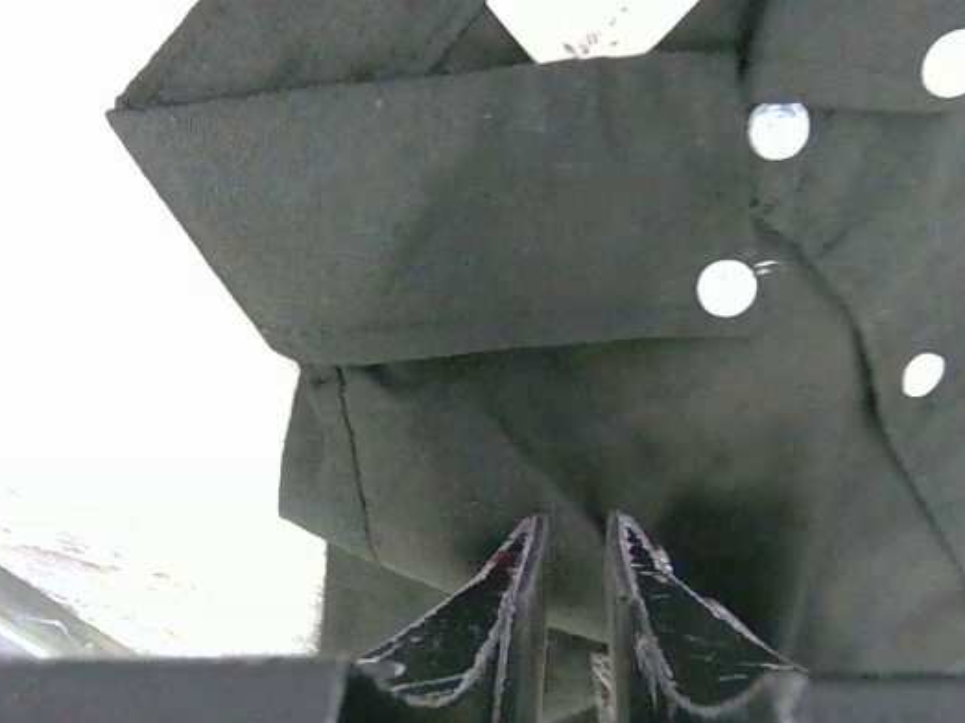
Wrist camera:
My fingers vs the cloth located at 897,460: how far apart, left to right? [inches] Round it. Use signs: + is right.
+3
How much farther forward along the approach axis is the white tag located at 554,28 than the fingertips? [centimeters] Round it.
5
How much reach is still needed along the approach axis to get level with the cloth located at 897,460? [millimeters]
38
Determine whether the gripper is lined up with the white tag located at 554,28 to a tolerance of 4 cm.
Nope.
